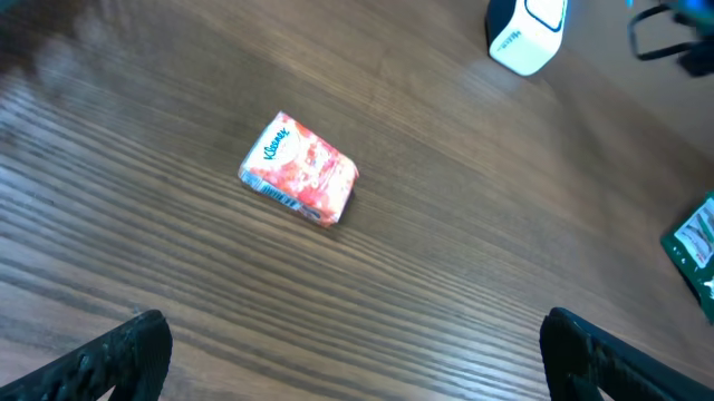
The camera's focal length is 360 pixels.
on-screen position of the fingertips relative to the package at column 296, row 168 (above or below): Below
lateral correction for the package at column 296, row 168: Left
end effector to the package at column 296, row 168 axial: 0.154 m
